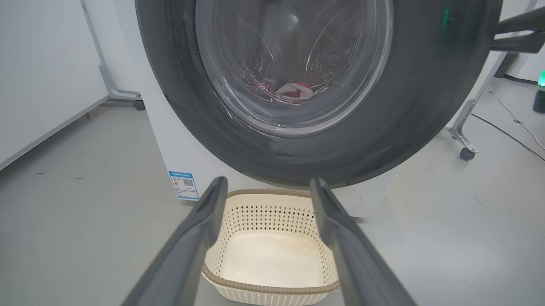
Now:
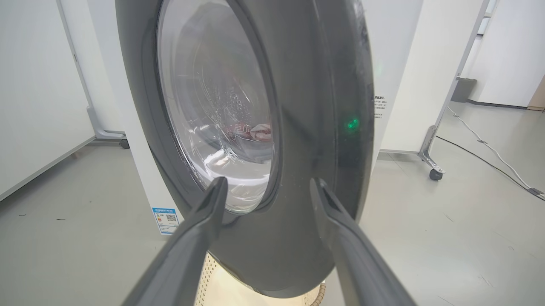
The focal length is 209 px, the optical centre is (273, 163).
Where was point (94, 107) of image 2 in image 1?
[107, 65]
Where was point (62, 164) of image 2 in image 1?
[77, 123]
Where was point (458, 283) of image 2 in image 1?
[485, 268]
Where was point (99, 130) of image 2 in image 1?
[113, 90]
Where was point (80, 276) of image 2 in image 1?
[99, 235]
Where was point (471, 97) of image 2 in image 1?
[509, 72]
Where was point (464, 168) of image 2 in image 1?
[497, 148]
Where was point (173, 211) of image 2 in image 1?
[191, 175]
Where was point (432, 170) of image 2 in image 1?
[464, 148]
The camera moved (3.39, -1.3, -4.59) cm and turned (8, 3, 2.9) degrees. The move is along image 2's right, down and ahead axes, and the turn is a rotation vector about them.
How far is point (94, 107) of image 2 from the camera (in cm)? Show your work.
Match in image 1: (107, 65)
Lens distortion: too large to triangulate
Estimated depth ≈ 106.3 cm
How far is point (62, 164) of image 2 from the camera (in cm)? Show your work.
Match in image 1: (77, 123)
Lens distortion: too large to triangulate
Estimated depth ≈ 99.3 cm
